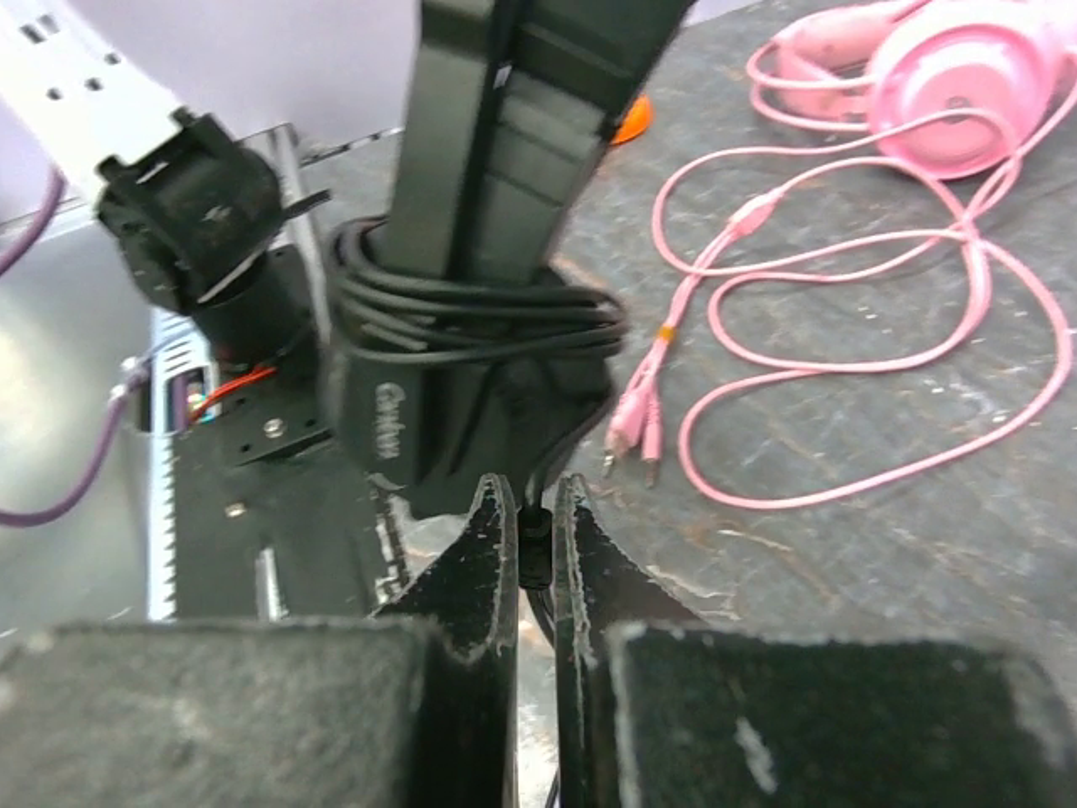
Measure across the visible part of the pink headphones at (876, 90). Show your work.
Real size ≈ 22.0 cm
Opposite edges: (754, 90), (1061, 90)
Size in the image = 1061 - 754 = 307 px
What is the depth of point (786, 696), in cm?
3.2
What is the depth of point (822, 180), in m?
0.50
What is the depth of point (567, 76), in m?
0.14
